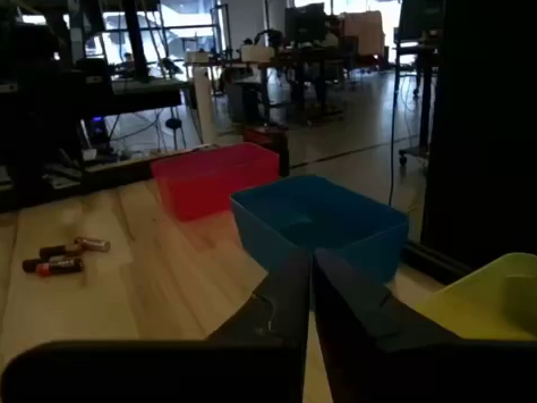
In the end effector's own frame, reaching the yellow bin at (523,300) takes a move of 19.1 cm right, 12.4 cm down and 15.3 cm forward.
